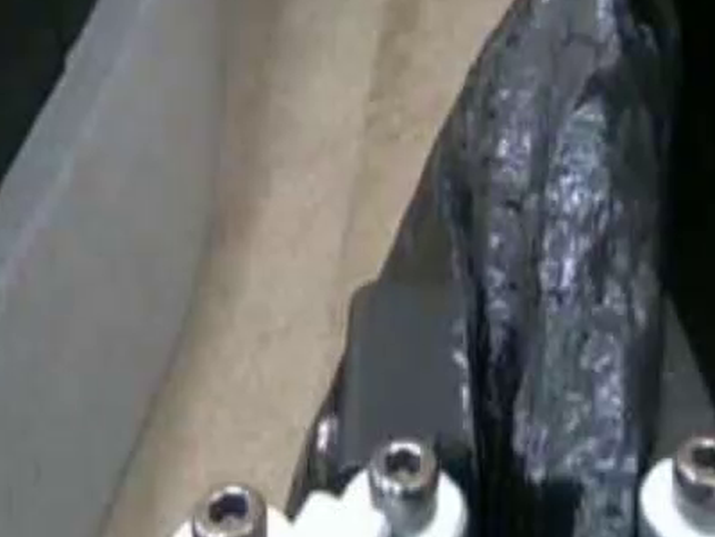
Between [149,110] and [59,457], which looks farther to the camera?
[149,110]

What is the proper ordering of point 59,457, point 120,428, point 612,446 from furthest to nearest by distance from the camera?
point 120,428 > point 59,457 > point 612,446

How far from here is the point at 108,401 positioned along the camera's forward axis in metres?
0.625

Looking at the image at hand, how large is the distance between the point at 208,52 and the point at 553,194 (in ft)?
2.612

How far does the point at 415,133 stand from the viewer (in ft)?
2.727

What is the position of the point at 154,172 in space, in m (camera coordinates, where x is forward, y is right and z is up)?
(0.706, -0.160, 0.057)

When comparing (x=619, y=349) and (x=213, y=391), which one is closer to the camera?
(x=619, y=349)

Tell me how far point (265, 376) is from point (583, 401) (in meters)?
0.600

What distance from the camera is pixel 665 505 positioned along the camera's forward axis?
0.088 metres

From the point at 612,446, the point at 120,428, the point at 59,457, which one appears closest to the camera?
the point at 612,446

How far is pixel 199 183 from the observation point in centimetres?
78.6

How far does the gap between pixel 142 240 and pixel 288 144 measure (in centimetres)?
23.4

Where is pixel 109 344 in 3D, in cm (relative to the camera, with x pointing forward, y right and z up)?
(63.1, -17.4, -4.0)

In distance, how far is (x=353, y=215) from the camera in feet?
2.558

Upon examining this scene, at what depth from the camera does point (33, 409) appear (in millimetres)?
549

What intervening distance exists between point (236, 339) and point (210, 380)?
0.118ft

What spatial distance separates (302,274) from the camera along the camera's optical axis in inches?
29.48

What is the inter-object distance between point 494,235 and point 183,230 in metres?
0.649

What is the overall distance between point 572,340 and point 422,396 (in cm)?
1.8

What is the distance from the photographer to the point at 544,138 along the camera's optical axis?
0.114 meters

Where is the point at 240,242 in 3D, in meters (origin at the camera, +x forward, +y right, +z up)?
(0.798, -0.104, 0.018)

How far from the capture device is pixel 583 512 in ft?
0.297

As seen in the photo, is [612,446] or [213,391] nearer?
[612,446]
